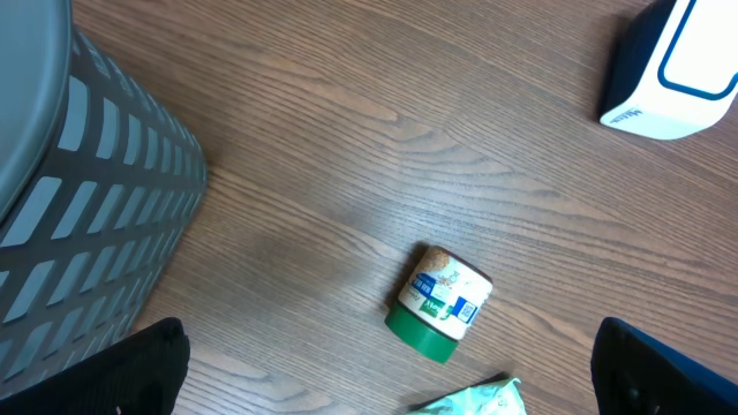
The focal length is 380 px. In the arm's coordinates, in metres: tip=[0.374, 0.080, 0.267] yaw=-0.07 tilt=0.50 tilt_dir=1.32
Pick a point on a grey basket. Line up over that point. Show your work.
Grey basket: pixel (104, 182)
Going straight down, the gripper lands at: (341, 251)
Offset right in the picture: about -0.106 m
Offset up in the picture: about 0.046 m
Picture right, in the arm's axes = (cos(yaw), sin(yaw)) = (cos(-0.07), sin(-0.07)) = (0.998, -0.070)
Picture up, in the arm's axes = (-sin(yaw), cos(yaw)) = (0.070, 0.998)
Move = offset right * picture right + offset up * picture up = -0.106 * (0.998, -0.070) + 0.046 * (0.070, 0.998) = (-0.103, 0.053) m
New position = tip + move = (0.374, 0.080) + (-0.103, 0.053) = (0.271, 0.133) m
Length of the move = sqrt((-0.103)^2 + 0.053^2) = 0.116 m
Lined up already (within 0.02 m)? 0.116 >= 0.02, so no
